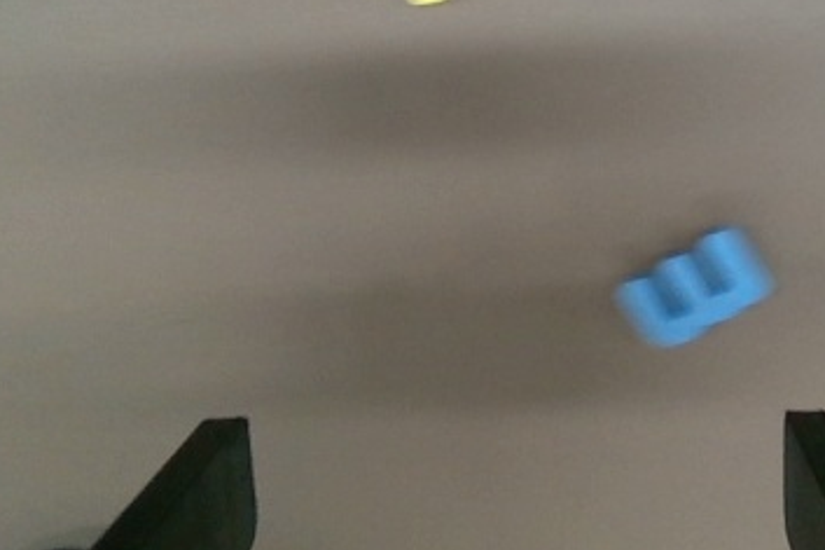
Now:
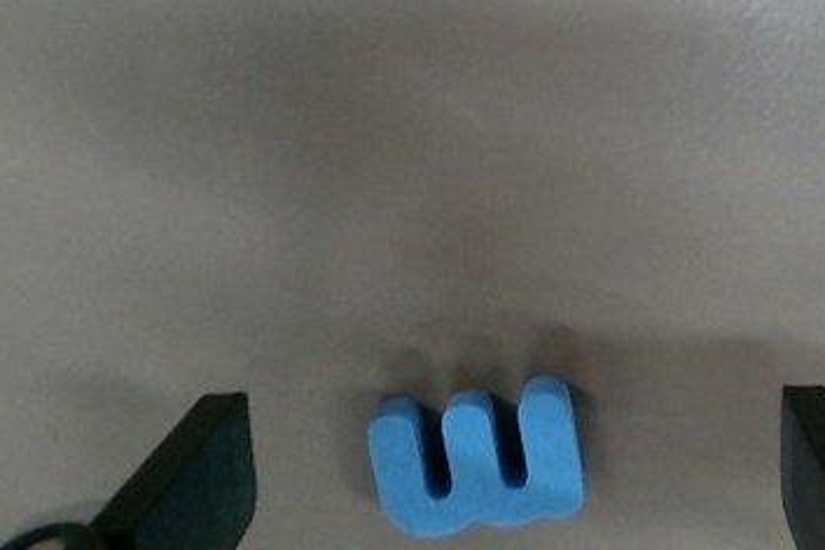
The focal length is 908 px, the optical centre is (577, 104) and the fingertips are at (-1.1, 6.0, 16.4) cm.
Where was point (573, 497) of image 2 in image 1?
[767, 284]
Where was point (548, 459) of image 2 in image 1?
[736, 269]
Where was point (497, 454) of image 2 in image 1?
[704, 280]
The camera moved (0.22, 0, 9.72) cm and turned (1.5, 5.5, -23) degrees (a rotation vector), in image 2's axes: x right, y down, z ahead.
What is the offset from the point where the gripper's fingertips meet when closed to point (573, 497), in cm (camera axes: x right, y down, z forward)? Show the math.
Match in image 1: (767, 284)
Lens distortion: small
Without the rotation = (767, 284) rotated by (-1.5, -5.5, 23) degrees = (592, 349)
Shift in y = 349 - 497 = -148 px
Pixels from centre = 349 - 104 = 245 px
Depth = (focal length × move down - pixels from centre × move ahead) / shift = (908 × 0 - 245 × 9.72) / (-148) = (0 - 2381.4) / (-148) = -2381.4 / (-148) = 16.1 cm
Right of the camera = (x - centre x) × depth / focal length = (573 - 577) × 16.1 / 908 = -0.1 cm
Down from the camera = (y - centre y) × depth / focal length = (497 - 104) × 16.1 / 908 = 7.0 cm
Offset = (right, down, depth) - fingertips = (-0.1, 7.0, 16.1) - (-1.1, 6.0, 16.4) = (1.0, 1.0, -0.3) cm
Between the fingers? maybe
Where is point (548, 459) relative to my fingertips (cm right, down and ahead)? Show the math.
Match in image 1: (736, 269)
Lens distortion: small
Without the rotation = (736, 269) rotated by (-1.5, -5.5, 23) degrees = (569, 323)
Shift in y = 323 - 459 = -136 px
Pixels from centre = 323 - 104 = 219 px
Depth = (focal length × move down - pixels from centre × move ahead) / shift = (908 × 0 - 219 × 9.72) / (-136) = (0 - 2128.68) / (-136) = -2128.68 / (-136) = 15.7 cm
Right of the camera = (x - centre x) × depth / focal length = (548 - 577) × 15.7 / 908 = -0.5 cm
Down from the camera = (y - centre y) × depth / focal length = (459 - 104) × 15.7 / 908 = 6.1 cm
Offset = (right, down, depth) - fingertips = (-0.5, 6.1, 15.7) - (-1.1, 6.0, 16.4) = (0.6, 0.1, -0.7) cm
Between the fingers? yes
